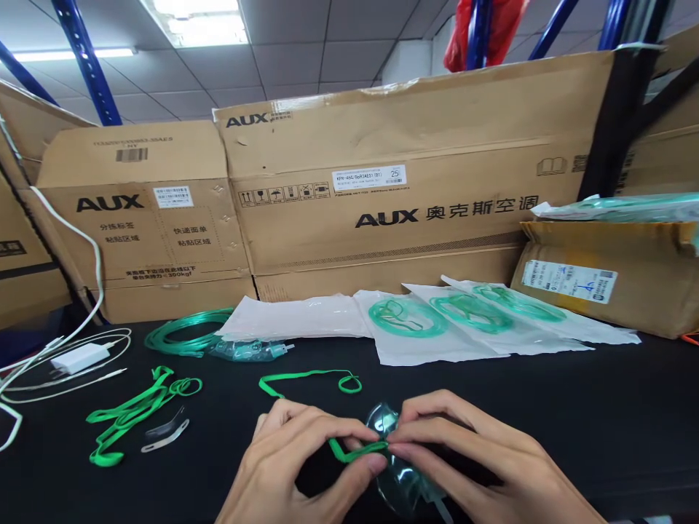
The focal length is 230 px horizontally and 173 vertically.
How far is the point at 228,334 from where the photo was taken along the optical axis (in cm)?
34.8

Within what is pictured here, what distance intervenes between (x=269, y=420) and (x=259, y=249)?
375 mm

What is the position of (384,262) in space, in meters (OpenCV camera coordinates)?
(0.074, 0.002, 0.516)

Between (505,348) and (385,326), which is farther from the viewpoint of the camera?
(385,326)

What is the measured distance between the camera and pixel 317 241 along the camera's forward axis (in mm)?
475

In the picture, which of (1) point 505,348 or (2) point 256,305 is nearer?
(1) point 505,348

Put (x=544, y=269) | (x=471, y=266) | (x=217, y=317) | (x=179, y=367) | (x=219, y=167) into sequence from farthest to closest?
(x=471, y=266) → (x=544, y=269) → (x=217, y=317) → (x=219, y=167) → (x=179, y=367)

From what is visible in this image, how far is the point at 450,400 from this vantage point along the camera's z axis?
0.186 metres

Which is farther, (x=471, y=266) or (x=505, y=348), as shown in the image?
(x=471, y=266)

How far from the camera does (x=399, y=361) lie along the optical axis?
1.073 feet

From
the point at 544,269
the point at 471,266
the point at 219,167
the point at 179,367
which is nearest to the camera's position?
the point at 179,367

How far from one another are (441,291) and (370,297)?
0.163 metres

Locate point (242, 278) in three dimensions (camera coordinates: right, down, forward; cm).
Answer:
(-24.1, 5.0, 48.4)

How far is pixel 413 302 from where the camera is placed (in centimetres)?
48.8

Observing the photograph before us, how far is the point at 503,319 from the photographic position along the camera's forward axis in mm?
448

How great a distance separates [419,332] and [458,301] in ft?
0.481

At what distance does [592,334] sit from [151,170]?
81.4 centimetres

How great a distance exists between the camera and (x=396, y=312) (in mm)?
456

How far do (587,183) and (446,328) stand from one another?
0.498 m

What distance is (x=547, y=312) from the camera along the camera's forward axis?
0.462m

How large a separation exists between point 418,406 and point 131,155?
669 millimetres

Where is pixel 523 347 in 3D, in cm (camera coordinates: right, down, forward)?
(23.3, 15.4, 34.9)

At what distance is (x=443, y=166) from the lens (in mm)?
478
